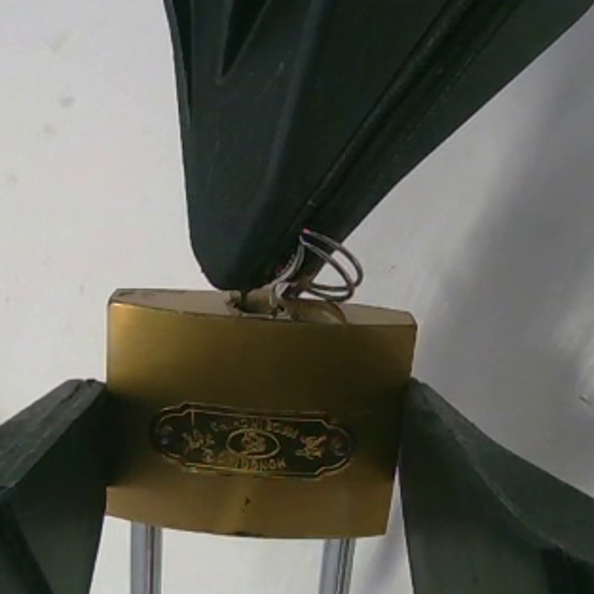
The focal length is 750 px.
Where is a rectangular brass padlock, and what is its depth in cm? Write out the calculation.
Location: (255, 418)
Opposite edges: (113, 403), (399, 429)
Apparent size = sqrt((399 - 113)^2 + (429 - 403)^2) = 287 px
Actual size: about 5.1 cm
Depth = focal length * actual size / apparent size = 750 * 5.1 / 287 = 13.3 cm
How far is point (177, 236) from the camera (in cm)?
28.0
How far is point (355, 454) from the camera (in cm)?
13.4
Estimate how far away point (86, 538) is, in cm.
12.6
